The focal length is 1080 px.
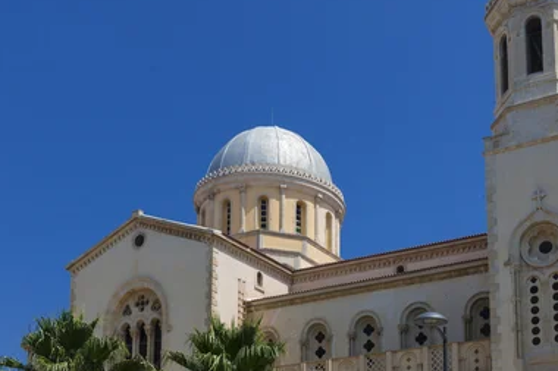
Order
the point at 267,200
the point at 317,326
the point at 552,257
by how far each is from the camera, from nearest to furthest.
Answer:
1. the point at 552,257
2. the point at 317,326
3. the point at 267,200

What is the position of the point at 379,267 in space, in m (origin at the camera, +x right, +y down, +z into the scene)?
(3.72, 3.05, 39.78)

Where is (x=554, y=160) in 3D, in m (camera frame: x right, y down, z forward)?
(8.11, -0.73, 31.64)

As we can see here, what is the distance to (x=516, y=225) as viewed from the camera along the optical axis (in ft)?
104

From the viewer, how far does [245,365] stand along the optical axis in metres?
28.2

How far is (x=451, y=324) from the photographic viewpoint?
34.8m

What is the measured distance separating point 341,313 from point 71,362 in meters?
10.8

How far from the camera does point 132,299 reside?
40.5m

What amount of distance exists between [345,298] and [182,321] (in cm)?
588

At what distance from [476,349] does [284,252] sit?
1497cm

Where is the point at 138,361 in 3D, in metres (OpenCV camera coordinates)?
(-4.17, 5.24, 31.95)

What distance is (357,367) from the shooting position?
34438 mm

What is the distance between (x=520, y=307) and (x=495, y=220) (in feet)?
9.28

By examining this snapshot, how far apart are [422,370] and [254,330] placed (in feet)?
22.3

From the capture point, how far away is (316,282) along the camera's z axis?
41.0 meters

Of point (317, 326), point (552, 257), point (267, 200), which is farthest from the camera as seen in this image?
point (267, 200)

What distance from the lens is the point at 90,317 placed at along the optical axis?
4113cm

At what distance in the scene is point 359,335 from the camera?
3685cm

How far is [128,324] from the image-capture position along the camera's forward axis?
4030 centimetres

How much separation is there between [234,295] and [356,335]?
15.5 feet

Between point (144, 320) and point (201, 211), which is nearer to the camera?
point (144, 320)

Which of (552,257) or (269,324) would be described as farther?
(269,324)

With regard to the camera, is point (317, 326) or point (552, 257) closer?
point (552, 257)
